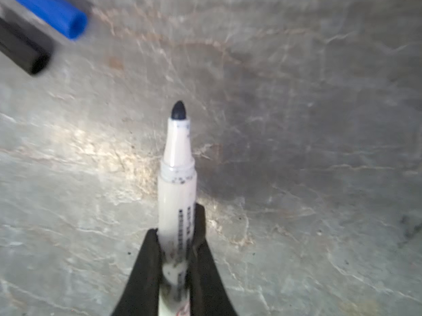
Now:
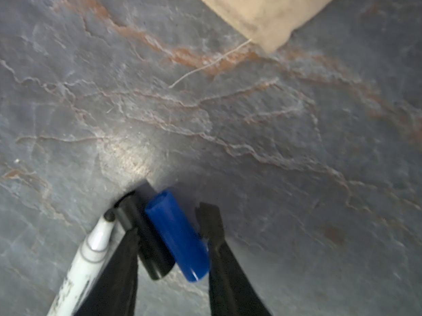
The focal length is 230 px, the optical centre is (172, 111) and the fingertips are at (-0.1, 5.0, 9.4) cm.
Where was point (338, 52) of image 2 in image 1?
out of view
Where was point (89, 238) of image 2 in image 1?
out of view
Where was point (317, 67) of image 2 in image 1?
out of view
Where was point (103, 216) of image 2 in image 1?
out of view
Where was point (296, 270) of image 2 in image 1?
[103, 105]
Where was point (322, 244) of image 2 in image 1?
[110, 75]
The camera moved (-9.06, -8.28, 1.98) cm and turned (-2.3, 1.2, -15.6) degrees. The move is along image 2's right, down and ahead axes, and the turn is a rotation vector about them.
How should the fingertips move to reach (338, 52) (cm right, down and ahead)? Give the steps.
Match in image 1: out of view, so can't triangulate
Estimated depth: about 8.4 cm
Right of the camera: about 6.1 cm
Down from the camera: about -2.0 cm
From the fingertips = (right, down, depth) - fingertips = (6.1, -2.0, 8.4) - (-0.1, 5.0, 9.4) = (6.2, -7.0, -1.0) cm
Between the fingers? no
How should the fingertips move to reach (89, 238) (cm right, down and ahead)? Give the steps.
Match in image 1: out of view, so can't triangulate
Estimated depth: about 10.4 cm
Right of the camera: about -3.8 cm
Down from the camera: about 5.4 cm
From the fingertips = (right, down, depth) - fingertips = (-3.8, 5.4, 10.4) - (-0.1, 5.0, 9.4) = (-3.7, 0.4, 1.0) cm
Between the fingers? maybe
